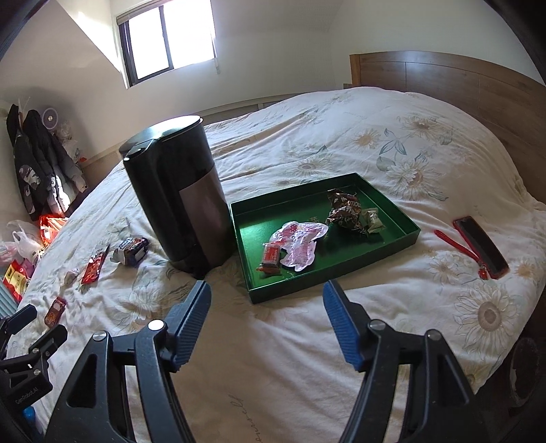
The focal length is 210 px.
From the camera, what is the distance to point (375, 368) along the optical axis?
0.161 ft

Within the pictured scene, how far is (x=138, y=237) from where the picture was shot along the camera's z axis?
16.91 inches

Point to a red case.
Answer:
(481,247)

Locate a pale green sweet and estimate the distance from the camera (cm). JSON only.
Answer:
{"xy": [374, 220], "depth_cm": 33.7}

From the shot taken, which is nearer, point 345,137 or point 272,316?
point 272,316

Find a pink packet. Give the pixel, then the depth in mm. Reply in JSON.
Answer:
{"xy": [300, 245], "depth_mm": 335}

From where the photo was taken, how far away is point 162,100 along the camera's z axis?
1.580 m

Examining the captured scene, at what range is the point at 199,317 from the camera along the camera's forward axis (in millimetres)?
95

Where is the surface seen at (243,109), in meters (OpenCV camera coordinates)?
(-0.232, -1.177, 1.845)

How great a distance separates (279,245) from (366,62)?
5.621 ft

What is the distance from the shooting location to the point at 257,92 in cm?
175.3

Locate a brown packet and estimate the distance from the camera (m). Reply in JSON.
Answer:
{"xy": [345, 211], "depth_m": 0.336}

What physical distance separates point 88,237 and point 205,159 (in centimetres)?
52.4

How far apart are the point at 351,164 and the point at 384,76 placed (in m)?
1.203

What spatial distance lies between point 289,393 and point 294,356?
0.143ft

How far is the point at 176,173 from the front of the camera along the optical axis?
244mm

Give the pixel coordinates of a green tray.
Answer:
(406, 235)

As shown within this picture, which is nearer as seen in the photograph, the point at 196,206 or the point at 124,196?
the point at 196,206

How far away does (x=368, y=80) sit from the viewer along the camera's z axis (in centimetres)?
121.8

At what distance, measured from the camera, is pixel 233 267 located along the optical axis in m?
0.341

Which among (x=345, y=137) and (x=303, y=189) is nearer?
(x=303, y=189)

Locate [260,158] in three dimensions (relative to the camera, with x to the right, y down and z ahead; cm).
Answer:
(-2.1, -23.5, 67.8)

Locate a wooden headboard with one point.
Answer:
(444, 75)
